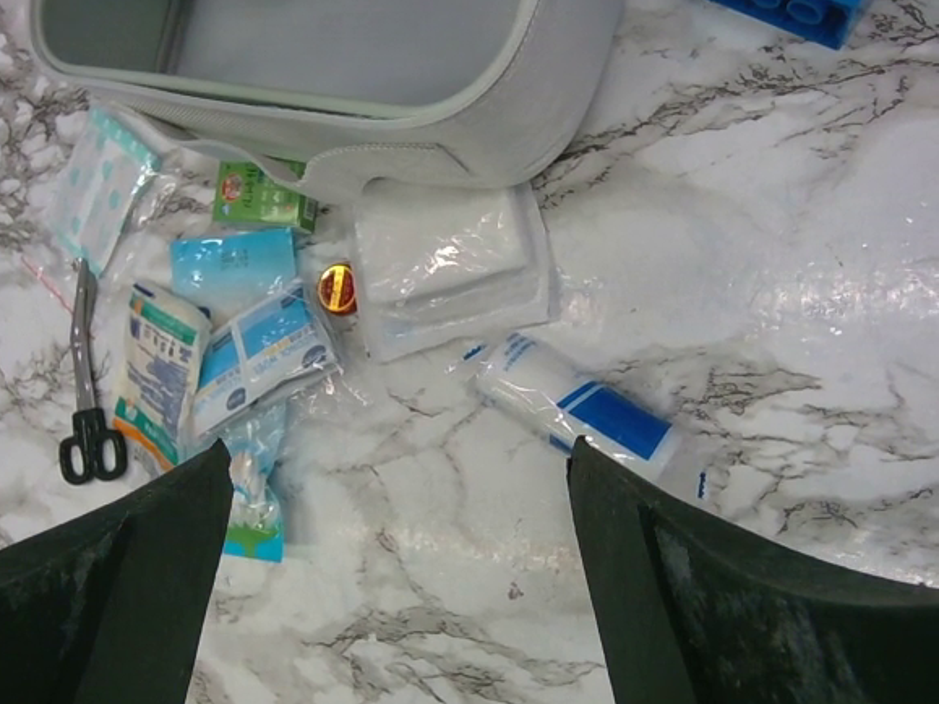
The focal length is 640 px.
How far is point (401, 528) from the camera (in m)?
0.317
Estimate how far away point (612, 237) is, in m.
0.272
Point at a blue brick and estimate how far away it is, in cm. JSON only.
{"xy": [821, 13], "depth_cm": 22.1}
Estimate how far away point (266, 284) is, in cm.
34.1
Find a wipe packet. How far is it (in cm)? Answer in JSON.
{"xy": [169, 333], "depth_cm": 34.6}
